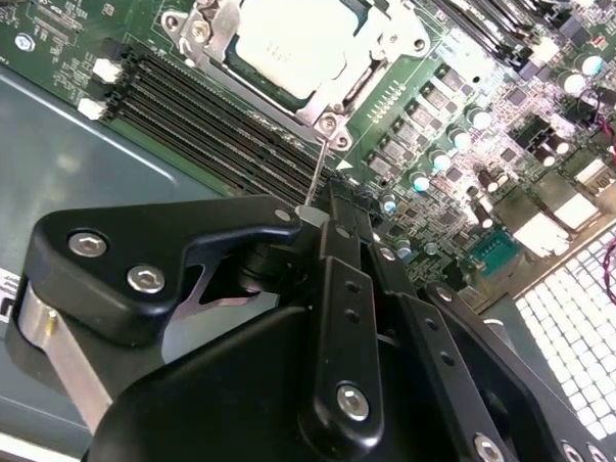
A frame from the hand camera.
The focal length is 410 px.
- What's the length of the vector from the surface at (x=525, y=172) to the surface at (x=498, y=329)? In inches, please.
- About 3 inches apart.
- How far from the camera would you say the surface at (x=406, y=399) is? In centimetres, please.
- Around 8 centimetres.
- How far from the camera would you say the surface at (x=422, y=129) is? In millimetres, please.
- Roughly 198 millimetres from the viewpoint.
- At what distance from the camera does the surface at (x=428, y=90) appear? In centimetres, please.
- 19 centimetres from the camera.
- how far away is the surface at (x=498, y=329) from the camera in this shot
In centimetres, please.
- It's roughly 20 centimetres from the lens.
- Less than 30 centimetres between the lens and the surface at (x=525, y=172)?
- yes
